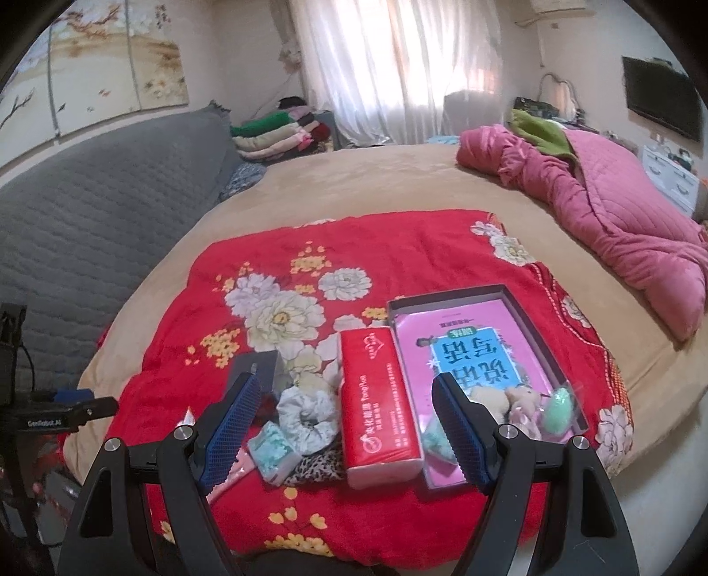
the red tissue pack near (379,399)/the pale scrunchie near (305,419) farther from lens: the pale scrunchie
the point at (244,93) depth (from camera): 194.0 centimetres
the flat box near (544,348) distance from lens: 33.5 centimetres
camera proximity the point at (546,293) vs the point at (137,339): the point at (546,293)
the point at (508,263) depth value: 49.9 centimetres
